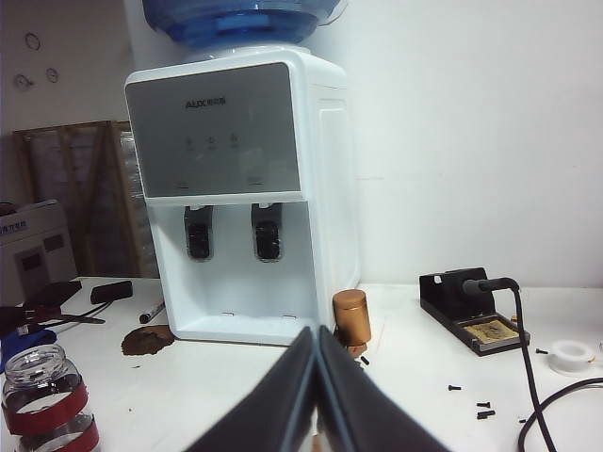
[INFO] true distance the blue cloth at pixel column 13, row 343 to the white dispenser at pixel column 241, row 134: 48.2 centimeters.
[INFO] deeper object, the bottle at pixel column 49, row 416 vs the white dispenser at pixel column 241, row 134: The white dispenser.
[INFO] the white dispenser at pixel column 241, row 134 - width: 32.0 centimeters.
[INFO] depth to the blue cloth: 65.0 centimeters.
